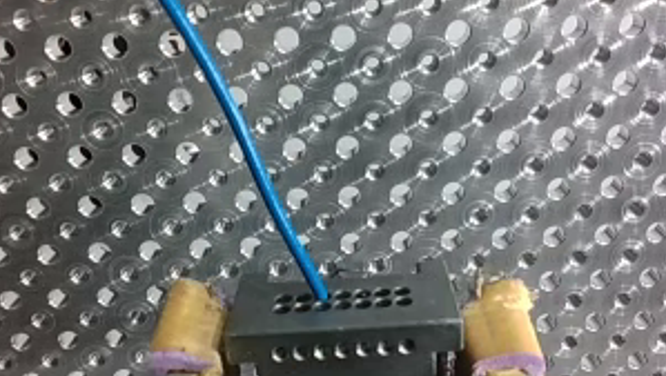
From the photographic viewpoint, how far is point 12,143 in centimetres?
25.7

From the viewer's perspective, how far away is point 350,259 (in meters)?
0.28

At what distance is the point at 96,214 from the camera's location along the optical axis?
0.883 ft

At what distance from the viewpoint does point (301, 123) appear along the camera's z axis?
26.1 centimetres

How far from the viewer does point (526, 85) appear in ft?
0.85

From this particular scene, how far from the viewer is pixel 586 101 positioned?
0.858 feet

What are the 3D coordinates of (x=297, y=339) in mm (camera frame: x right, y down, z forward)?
(-7, 28, 125)

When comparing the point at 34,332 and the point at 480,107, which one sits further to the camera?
the point at 34,332

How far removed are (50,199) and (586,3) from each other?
21.7 cm

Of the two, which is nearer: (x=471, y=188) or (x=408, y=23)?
(x=408, y=23)

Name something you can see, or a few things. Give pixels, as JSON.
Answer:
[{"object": "blue cable", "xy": [230, 112]}, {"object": "connector", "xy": [344, 345]}]

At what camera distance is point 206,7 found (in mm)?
242

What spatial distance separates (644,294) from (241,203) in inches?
7.07

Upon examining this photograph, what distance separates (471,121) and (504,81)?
0.02 m

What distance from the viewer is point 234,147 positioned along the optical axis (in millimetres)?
261

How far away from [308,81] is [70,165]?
9.8cm

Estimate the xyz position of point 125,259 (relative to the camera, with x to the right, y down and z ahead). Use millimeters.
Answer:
(-85, 29, 276)

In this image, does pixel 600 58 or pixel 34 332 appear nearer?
pixel 600 58
